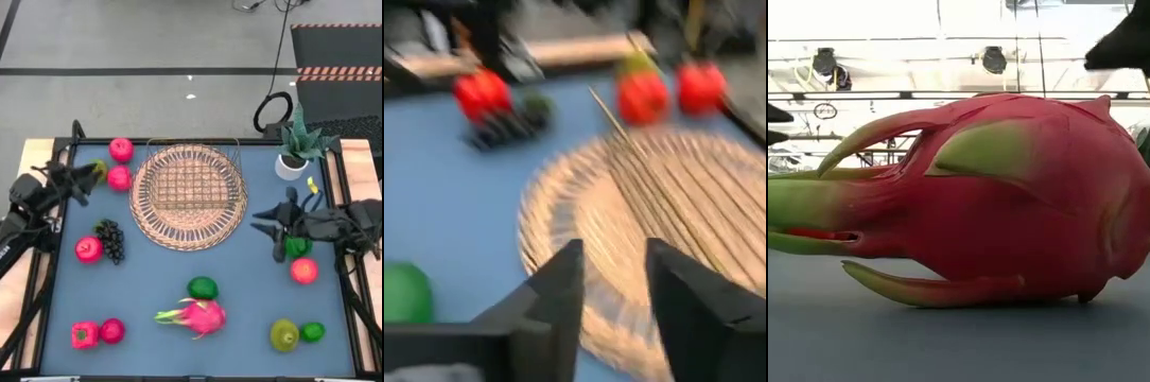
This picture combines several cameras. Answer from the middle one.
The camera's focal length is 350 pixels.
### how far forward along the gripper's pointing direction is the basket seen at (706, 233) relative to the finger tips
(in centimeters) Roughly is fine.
24 cm

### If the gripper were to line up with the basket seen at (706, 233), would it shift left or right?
right

